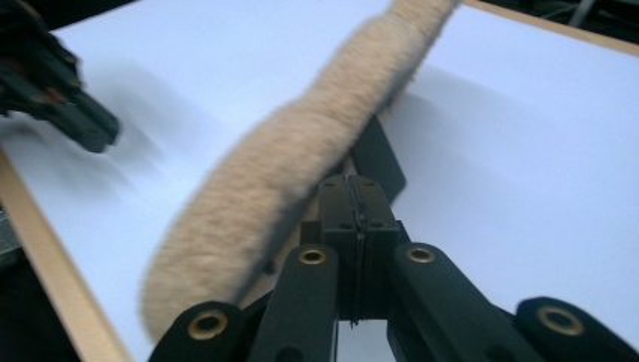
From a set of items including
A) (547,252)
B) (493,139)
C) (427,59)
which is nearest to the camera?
(547,252)

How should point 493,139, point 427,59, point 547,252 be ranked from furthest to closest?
1. point 427,59
2. point 493,139
3. point 547,252

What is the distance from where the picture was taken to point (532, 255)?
21.9 cm

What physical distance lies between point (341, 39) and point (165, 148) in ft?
0.781

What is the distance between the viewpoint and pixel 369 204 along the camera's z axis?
0.090 m

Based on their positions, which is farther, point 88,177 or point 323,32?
point 323,32

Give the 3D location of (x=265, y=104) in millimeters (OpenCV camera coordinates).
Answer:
(-53, -76, 327)

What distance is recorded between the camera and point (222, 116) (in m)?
0.318

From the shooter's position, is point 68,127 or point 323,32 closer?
point 68,127

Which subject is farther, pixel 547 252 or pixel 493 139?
pixel 493 139

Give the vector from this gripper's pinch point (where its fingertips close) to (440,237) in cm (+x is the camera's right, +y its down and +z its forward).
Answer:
(7.7, 3.4, 11.8)

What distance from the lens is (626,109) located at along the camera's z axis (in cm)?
30.4

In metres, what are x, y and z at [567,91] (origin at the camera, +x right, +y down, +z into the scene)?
(0.246, -0.089, 0.322)

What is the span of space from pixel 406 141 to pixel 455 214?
0.261ft

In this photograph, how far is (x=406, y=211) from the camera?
9.62 inches

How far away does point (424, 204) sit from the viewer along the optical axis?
0.813ft

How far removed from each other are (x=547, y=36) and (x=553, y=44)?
0.68 inches

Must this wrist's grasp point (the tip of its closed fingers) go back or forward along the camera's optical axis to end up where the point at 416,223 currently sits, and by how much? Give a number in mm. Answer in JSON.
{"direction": "forward", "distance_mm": 126}

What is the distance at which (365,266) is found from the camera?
3.15 inches

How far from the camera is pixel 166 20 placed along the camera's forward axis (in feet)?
1.444

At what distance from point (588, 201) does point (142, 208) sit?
0.340 meters

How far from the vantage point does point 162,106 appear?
1.090ft

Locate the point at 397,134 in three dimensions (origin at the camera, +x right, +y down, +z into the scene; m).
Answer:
(0.069, -0.041, 0.292)

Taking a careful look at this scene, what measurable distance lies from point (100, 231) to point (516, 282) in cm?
29.5

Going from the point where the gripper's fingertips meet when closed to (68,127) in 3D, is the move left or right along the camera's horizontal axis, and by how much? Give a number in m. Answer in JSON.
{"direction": "left", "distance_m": 0.188}

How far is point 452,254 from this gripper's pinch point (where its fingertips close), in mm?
145

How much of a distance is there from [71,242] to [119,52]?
0.262 metres
